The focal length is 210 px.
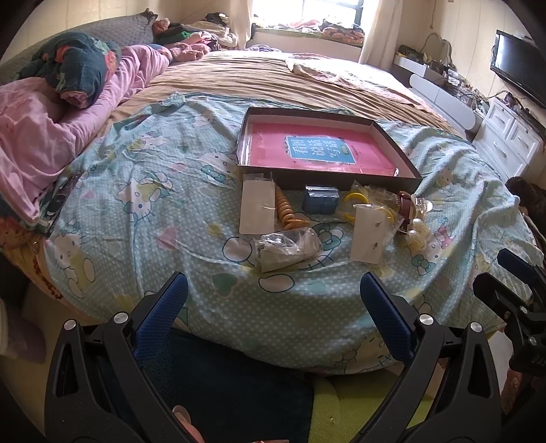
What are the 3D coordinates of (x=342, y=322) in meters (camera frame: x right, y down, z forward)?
(0.073, 0.111, 0.193)

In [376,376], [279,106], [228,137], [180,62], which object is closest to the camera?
[376,376]

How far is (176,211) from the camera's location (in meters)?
0.26

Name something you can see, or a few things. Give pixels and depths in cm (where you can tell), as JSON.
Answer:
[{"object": "orange spiral band", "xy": [287, 209]}, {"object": "shallow dark box tray", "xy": [405, 161], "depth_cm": 33.2}, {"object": "small blue box", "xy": [321, 200], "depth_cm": 25.2}, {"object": "white earring card", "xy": [370, 231], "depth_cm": 22.8}, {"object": "television", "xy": [518, 65]}, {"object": "clear bag", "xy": [287, 248]}]

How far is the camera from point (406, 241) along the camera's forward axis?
24.6 cm

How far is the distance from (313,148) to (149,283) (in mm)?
339

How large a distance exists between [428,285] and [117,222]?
0.41 metres

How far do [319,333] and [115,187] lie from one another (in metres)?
0.37

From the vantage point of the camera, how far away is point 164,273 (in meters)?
0.21

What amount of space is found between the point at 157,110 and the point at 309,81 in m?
0.59

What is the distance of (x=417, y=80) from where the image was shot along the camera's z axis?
1511mm

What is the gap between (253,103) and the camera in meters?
0.51

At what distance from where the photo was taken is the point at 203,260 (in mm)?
220

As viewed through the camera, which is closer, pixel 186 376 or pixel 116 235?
pixel 186 376

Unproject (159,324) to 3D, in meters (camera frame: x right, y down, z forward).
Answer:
(-0.049, 0.047, 0.073)

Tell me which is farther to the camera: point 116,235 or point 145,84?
point 145,84

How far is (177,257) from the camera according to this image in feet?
0.72

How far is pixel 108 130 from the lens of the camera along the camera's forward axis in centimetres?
39.4
